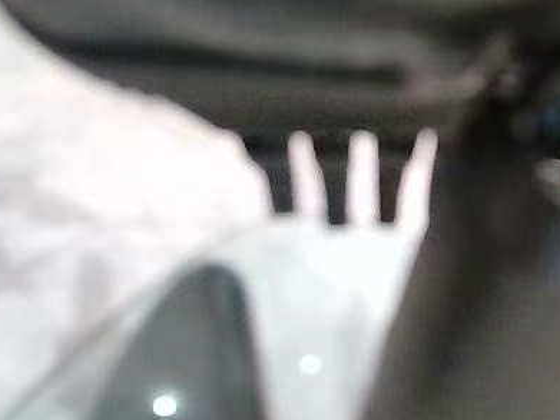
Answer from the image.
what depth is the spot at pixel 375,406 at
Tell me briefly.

Its depth is about 0.088 m.

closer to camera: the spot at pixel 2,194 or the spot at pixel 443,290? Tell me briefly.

It's the spot at pixel 443,290.

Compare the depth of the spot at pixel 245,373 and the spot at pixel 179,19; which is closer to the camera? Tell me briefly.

Pretty sure it's the spot at pixel 179,19.

